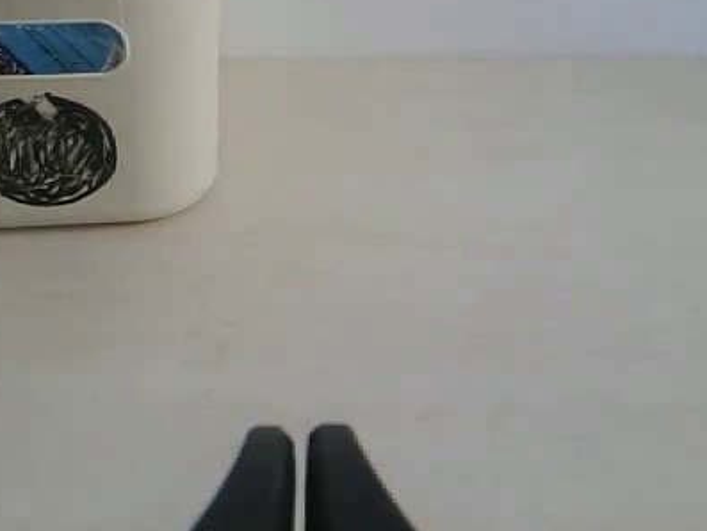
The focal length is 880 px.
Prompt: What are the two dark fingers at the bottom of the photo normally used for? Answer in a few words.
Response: Gripping and picking up objects.

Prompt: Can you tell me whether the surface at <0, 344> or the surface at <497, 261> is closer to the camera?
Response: surface at <0, 344>

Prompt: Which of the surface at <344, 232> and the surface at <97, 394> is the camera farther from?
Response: surface at <344, 232>

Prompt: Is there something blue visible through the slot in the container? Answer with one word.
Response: Yes

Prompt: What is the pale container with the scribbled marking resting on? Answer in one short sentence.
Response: It is resting on a light-coloured, flat surface.

